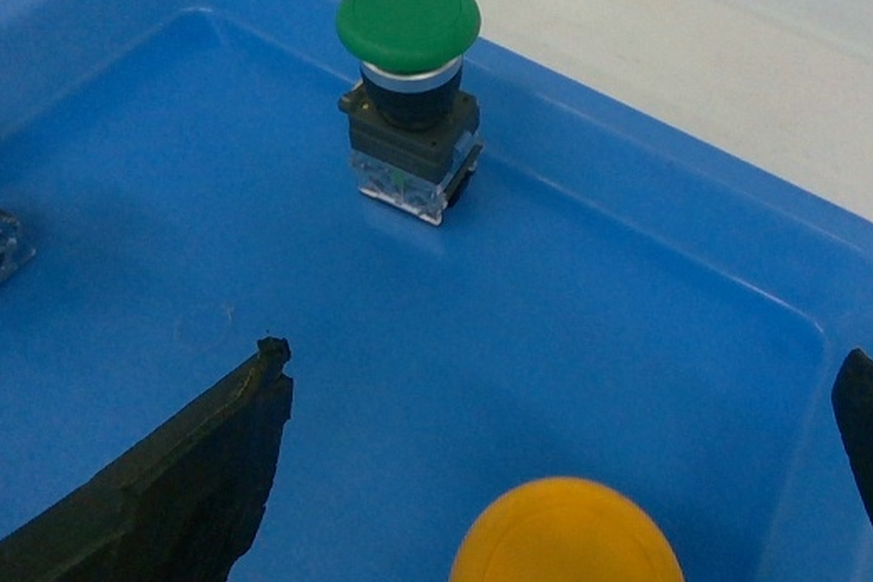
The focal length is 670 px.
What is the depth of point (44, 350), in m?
0.19
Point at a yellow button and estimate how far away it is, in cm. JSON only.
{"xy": [566, 544], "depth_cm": 10.5}
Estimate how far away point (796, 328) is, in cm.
21.4
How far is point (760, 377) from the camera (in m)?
0.20
